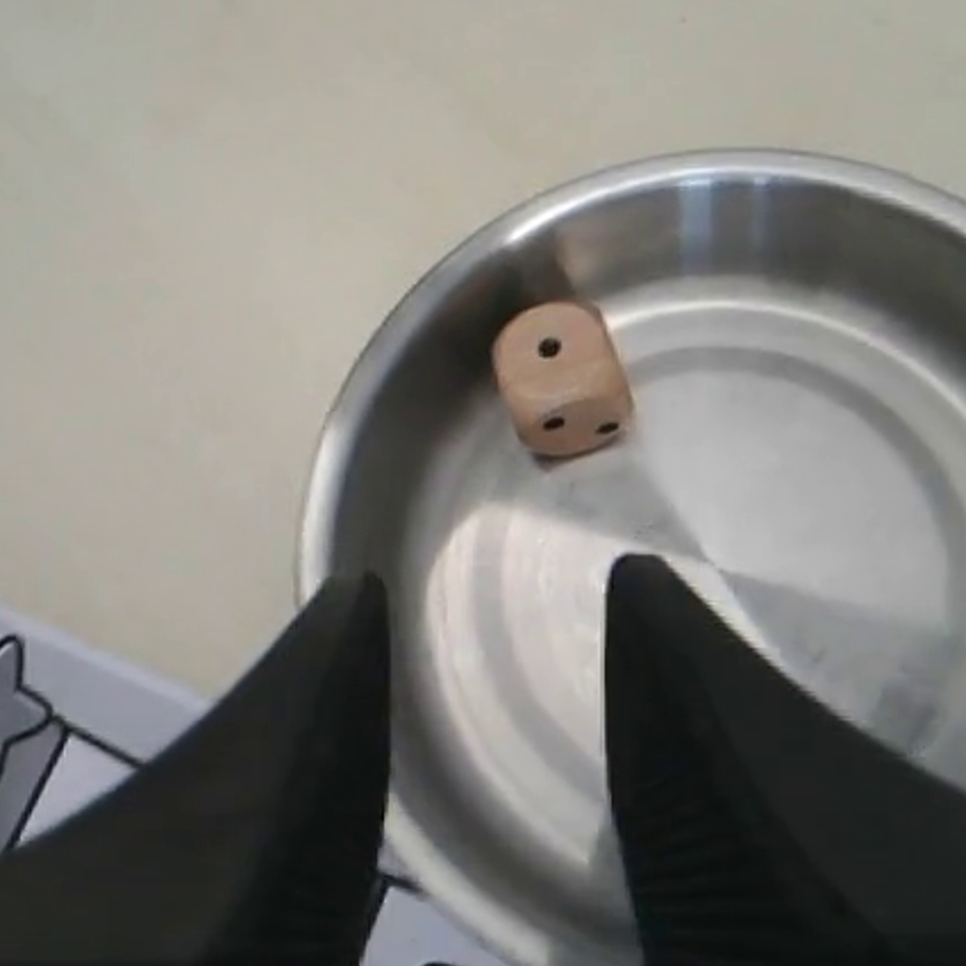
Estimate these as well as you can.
Width-wise, the die comes in at 2.9 centimeters.
The die has a depth from the camera of 27.0 centimeters.
In camera coordinates, the bowl has a depth of 27.4 centimeters.
